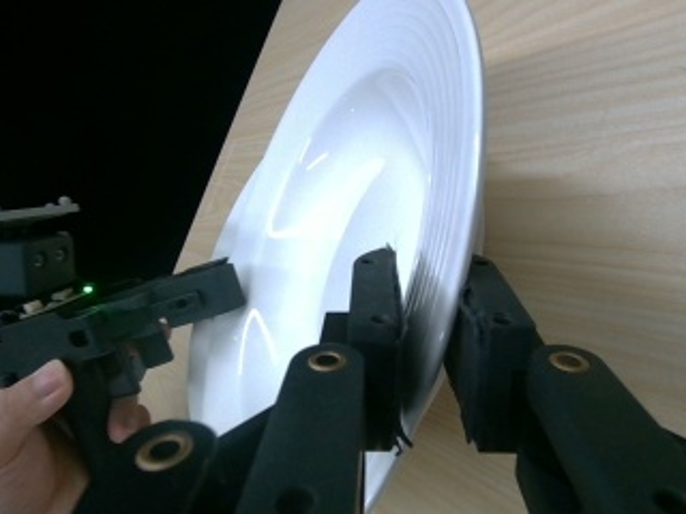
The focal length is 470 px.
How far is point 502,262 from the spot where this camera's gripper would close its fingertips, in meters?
0.09

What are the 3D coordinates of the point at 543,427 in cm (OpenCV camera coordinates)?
(2.7, 2.3, 6.1)

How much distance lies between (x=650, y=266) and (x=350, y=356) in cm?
12.4

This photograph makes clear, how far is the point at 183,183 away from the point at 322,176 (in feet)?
1.38

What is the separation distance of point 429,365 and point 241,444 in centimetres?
3.5

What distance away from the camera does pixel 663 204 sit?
0.484 feet

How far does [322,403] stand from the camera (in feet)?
0.20

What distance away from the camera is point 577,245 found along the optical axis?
166 millimetres

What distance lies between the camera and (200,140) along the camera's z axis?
60.7 cm

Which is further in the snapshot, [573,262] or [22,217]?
[22,217]

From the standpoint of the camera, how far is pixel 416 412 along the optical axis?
3.25 inches

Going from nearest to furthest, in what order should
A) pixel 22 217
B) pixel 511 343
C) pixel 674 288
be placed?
1. pixel 511 343
2. pixel 674 288
3. pixel 22 217

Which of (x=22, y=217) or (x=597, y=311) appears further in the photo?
(x=22, y=217)

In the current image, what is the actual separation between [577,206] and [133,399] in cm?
25.4

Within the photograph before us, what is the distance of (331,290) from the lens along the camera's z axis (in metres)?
0.22

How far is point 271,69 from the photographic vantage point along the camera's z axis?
19.50 inches

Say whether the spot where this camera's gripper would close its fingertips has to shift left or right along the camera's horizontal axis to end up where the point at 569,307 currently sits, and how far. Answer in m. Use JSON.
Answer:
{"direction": "right", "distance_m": 0.064}

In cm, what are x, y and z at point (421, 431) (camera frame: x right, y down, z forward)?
(3.3, 7.3, 19.3)

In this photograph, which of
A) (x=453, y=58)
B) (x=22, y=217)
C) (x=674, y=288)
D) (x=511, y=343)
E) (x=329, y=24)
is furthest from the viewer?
(x=329, y=24)

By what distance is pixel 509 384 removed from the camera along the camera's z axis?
72 mm

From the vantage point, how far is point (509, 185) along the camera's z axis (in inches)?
7.88

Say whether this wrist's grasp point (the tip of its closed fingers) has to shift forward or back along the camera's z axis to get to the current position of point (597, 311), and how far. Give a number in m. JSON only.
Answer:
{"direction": "forward", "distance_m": 0.042}

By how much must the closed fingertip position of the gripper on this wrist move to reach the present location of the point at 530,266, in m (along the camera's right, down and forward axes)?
(0.057, -0.003, 0.067)

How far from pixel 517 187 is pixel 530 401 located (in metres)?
0.15

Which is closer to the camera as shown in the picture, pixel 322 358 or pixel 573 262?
pixel 322 358

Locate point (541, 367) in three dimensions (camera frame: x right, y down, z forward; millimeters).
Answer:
(30, 16, 67)

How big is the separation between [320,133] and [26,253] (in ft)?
0.55
